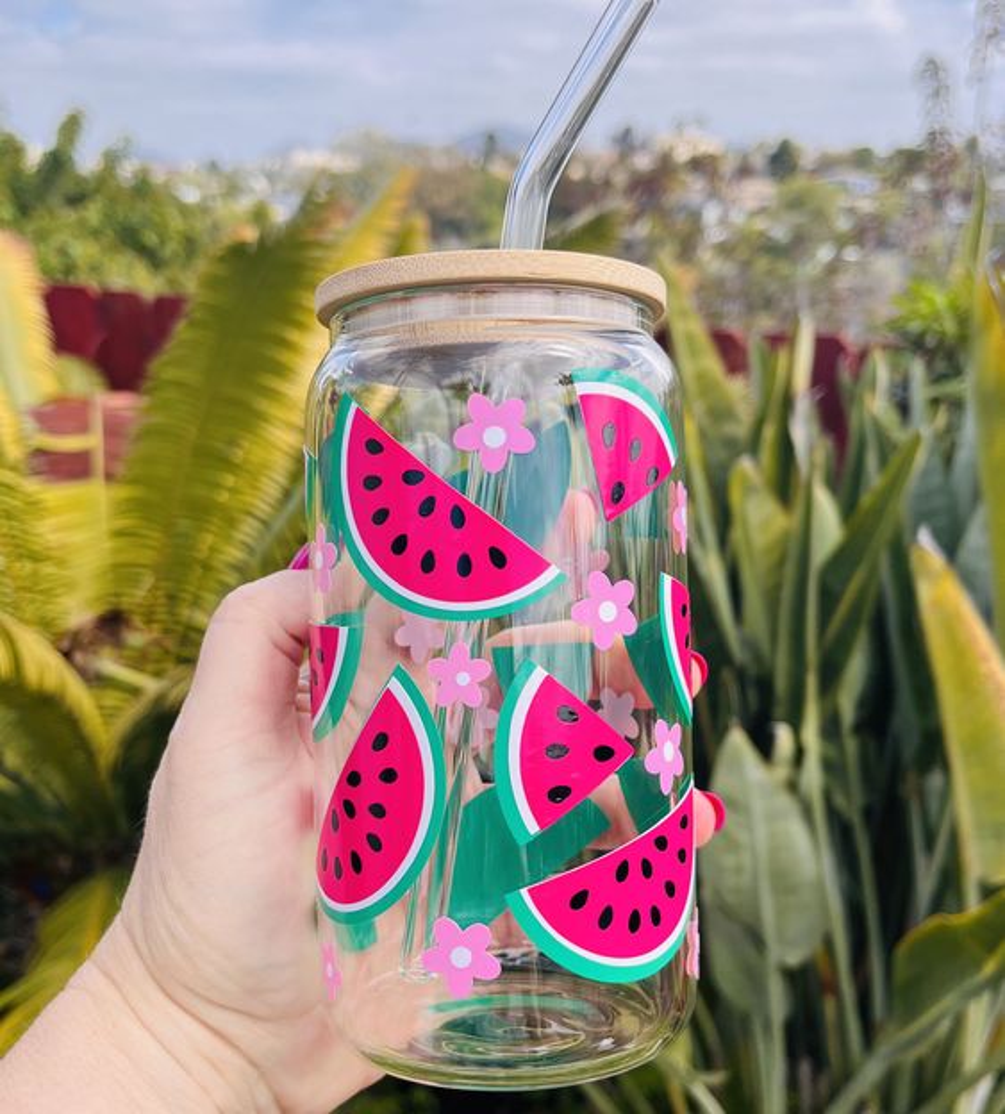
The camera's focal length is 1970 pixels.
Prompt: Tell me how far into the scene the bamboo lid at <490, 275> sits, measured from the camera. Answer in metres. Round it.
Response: 0.35 meters

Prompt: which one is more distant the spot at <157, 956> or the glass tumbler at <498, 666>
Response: The spot at <157, 956>

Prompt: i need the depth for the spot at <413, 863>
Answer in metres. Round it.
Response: 0.37 meters

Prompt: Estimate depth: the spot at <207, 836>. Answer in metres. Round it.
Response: 0.43 meters

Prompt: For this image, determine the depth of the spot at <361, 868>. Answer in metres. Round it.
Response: 0.37 meters

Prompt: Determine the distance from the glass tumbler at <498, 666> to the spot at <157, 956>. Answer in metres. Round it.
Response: 0.12 meters

